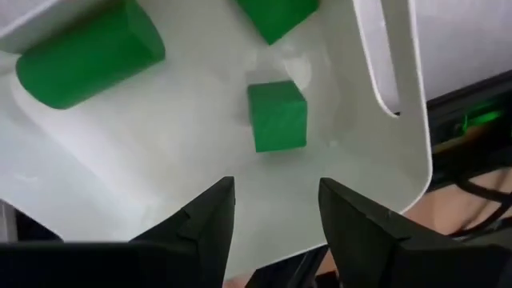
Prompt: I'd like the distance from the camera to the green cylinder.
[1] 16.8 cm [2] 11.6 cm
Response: 2

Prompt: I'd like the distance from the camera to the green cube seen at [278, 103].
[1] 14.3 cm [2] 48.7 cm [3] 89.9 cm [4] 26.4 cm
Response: 1

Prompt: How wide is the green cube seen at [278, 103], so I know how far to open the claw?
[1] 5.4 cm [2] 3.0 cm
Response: 2

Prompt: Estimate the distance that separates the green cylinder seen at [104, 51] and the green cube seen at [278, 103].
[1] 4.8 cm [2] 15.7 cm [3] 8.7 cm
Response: 3

